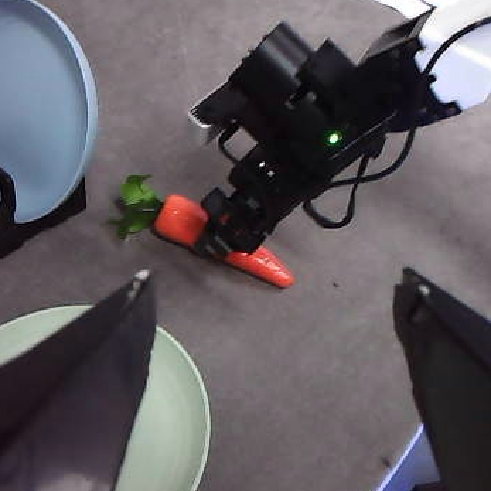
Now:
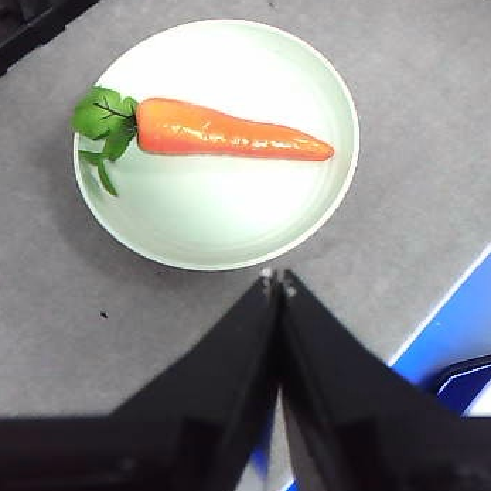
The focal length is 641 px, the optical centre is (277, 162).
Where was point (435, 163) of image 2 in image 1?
[285, 457]
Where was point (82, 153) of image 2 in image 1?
out of view
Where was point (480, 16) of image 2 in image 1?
[325, 306]
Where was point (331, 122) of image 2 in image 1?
[185, 414]
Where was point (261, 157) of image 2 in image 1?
hidden
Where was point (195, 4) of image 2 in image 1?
[61, 286]
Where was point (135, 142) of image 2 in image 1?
out of view
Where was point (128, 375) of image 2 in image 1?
out of view
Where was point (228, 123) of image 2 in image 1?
hidden
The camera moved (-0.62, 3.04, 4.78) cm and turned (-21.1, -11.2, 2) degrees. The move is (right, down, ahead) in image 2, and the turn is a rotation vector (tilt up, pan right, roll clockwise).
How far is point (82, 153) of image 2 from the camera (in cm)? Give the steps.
Same point in image 1: out of view, so can't triangulate
Depth by eye ≈ 45.0 cm
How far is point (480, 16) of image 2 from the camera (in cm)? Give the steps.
Same point in image 1: (325, 306)
Lens distortion: small
Corrected for the turn = (325, 306) rotated by (21.1, 11.2, -2) degrees = (455, 63)
Disparity in y = 63 - 16 = 47 px
Pixels from centre = 63 - 162 = -99 px
Depth = (focal length × move down - pixels from centre × move ahead) / disparity = (641 × 3.04 - (-99) × 4.78) / 47 = (1948.64 - (-473.22)) / 47 = 2421.86 / 47 = 51.5 cm
